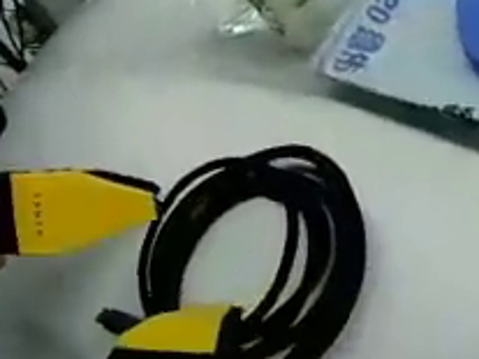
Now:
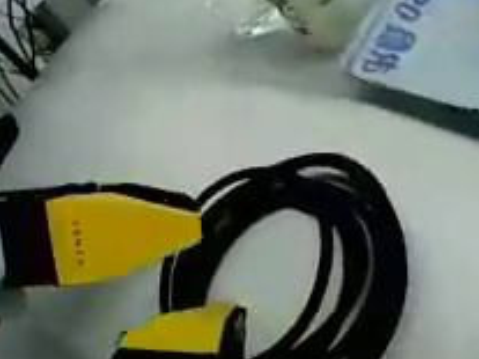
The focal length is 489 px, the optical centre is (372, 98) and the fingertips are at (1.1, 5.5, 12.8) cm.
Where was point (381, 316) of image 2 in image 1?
[340, 295]
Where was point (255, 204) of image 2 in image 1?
[229, 193]
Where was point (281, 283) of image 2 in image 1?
[249, 266]
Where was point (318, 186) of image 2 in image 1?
[289, 176]
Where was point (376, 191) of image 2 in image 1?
[340, 181]
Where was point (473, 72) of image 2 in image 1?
[436, 74]
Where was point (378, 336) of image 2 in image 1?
[337, 314]
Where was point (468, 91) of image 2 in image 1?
[430, 90]
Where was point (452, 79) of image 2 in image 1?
[416, 80]
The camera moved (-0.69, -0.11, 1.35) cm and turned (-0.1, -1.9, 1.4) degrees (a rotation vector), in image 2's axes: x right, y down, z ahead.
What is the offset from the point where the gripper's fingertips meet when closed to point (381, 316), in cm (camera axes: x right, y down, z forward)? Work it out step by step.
Match in image 1: (340, 295)
Lens distortion: too large to triangulate
Estimated depth ≈ 14.0 cm
Right of the camera ≈ 0.3 cm
Down from the camera ≈ 6.7 cm
From the fingertips = (right, down, depth) − fingertips = (0.3, 6.7, 14.0) − (1.1, 5.5, 12.8) = (-0.8, 1.2, 1.2) cm
Between the fingers? maybe
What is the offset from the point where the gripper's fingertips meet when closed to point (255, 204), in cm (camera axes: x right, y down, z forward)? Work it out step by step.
Match in image 1: (229, 193)
Lens distortion: small
With the camera's turn undone = (229, 193) rotated by (0.1, 1.9, -1.4) degrees = (249, 195)
Parallax in y = 195 − 204 = -9 px, too small to triangulate
Estimated depth ≈ 19.7 cm
Right of the camera ≈ -4.9 cm
Down from the camera ≈ 4.5 cm
From the fingertips = (right, down, depth) − fingertips = (-4.9, 4.5, 19.7) − (1.1, 5.5, 12.8) = (-6.0, -1.0, 6.9) cm
Between the fingers? no
